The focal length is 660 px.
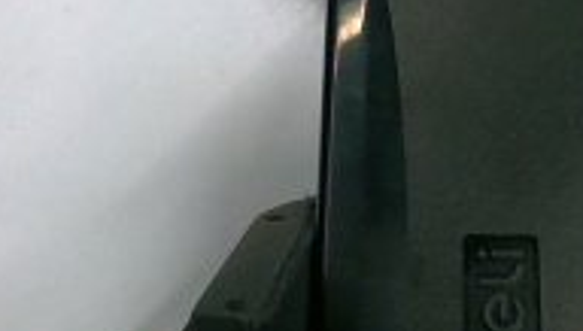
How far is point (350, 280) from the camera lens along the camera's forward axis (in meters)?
0.08

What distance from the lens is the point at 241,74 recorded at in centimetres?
17.1

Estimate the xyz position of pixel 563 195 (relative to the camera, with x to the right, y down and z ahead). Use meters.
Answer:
(0.032, 0.003, 0.074)

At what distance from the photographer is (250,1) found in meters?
0.18

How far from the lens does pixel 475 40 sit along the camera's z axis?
81 millimetres

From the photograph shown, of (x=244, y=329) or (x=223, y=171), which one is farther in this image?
(x=223, y=171)

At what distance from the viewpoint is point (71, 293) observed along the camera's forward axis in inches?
6.04

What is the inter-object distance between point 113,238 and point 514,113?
0.11 m

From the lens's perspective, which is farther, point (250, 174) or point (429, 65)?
point (250, 174)

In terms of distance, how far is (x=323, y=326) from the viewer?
77mm

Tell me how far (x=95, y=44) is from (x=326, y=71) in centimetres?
10.7

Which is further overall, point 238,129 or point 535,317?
point 238,129

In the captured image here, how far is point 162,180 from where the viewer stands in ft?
0.53

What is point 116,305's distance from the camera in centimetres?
15.1

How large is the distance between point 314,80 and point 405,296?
0.328 ft

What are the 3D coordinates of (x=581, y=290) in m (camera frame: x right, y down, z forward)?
(0.033, 0.014, 0.071)

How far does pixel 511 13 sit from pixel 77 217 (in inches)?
4.45

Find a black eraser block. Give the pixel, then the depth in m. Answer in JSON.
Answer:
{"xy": [493, 220], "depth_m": 0.075}
